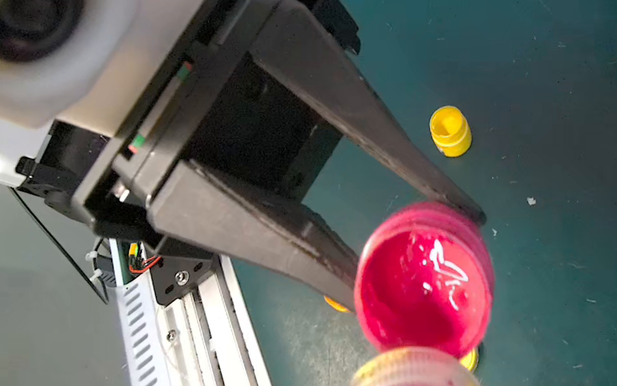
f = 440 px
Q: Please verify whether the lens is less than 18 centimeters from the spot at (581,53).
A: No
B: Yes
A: A
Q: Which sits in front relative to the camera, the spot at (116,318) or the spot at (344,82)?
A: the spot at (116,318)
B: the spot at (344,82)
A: B
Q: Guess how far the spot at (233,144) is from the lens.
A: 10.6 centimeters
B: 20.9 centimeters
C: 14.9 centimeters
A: C
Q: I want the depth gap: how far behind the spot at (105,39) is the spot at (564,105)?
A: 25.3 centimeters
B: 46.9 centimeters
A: A
